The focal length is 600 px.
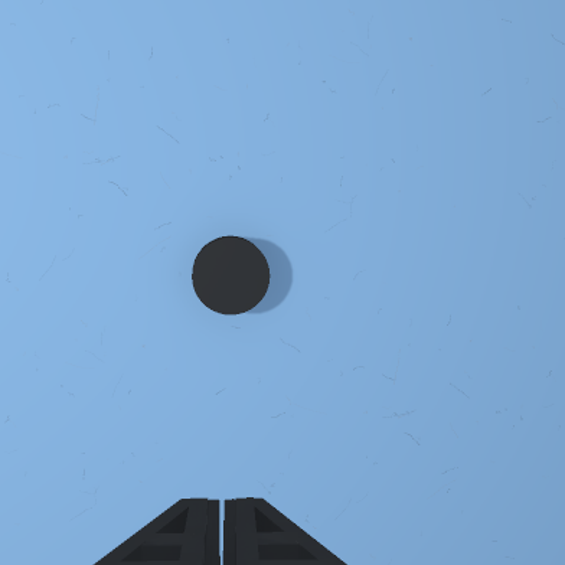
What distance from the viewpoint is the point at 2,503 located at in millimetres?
369

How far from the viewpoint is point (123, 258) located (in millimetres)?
355

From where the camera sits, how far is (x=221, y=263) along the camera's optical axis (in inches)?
13.75

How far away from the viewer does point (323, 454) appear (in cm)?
39.1

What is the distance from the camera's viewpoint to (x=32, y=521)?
37.4cm

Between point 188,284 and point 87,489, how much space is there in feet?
0.48

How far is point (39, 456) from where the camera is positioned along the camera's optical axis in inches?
14.47

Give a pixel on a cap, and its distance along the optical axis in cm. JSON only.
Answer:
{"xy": [231, 276], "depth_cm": 35.1}

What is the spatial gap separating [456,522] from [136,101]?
0.34m

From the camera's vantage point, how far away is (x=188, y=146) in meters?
0.35

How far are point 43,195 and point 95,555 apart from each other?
0.759 feet

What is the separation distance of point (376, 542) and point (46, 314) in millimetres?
259

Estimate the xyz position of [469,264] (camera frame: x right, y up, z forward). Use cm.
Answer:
(11.5, 1.2, 38.3)

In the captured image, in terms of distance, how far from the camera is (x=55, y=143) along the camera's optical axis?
0.34m

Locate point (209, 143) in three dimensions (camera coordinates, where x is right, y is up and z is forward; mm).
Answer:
(-43, 82, 351)
